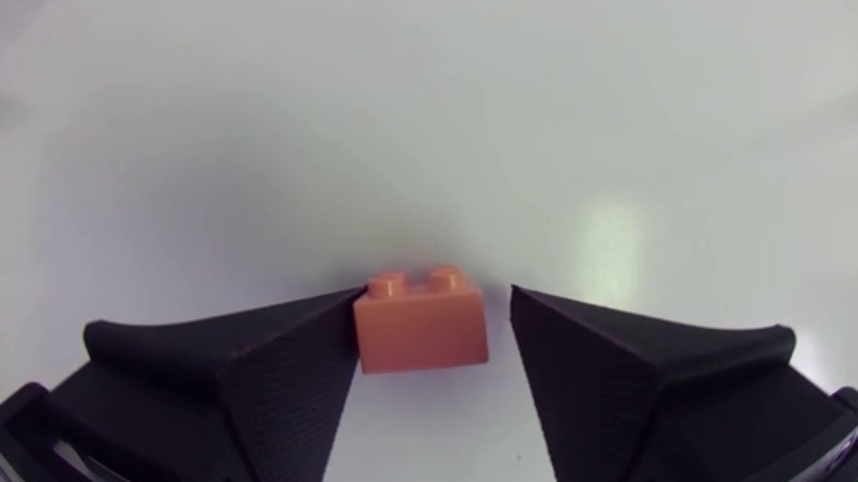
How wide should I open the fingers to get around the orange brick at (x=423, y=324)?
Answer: Approx. 3.6 centimeters
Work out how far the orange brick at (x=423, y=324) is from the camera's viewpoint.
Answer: Approx. 9.8 centimeters
